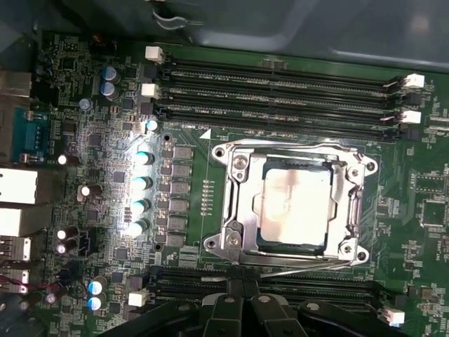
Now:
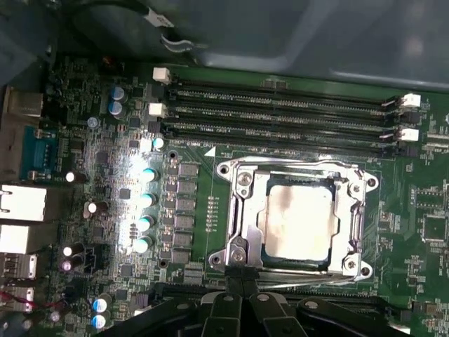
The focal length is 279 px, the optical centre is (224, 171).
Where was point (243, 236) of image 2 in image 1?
[238, 220]
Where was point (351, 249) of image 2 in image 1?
[348, 234]
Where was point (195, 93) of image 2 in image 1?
[190, 74]
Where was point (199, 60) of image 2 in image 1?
[194, 39]
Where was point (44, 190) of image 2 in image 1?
[35, 173]
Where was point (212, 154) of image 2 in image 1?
[208, 137]
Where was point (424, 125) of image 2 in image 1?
[427, 107]
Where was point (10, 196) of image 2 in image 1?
[2, 179]
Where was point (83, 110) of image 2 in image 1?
[74, 91]
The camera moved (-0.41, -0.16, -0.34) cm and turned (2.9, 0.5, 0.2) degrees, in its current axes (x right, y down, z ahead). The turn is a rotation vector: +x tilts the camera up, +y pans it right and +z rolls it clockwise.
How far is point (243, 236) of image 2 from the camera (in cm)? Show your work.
In image 1: (238, 220)
Lens distortion: small
With the camera's turn undone = (238, 220) rotated by (-2.9, -0.5, -0.2) degrees = (236, 235)
Parallax in x = 236 − 243 = -7 px, too small to triangulate
Estimated depth ≈ 16.8 cm
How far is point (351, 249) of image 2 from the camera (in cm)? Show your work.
In image 1: (348, 234)
Lens distortion: small
With the camera's turn undone = (348, 234) rotated by (-2.9, -0.5, -0.2) degrees = (347, 248)
Parallax in x = 347 − 351 = -4 px, too small to triangulate
Estimated depth ≈ 17.1 cm
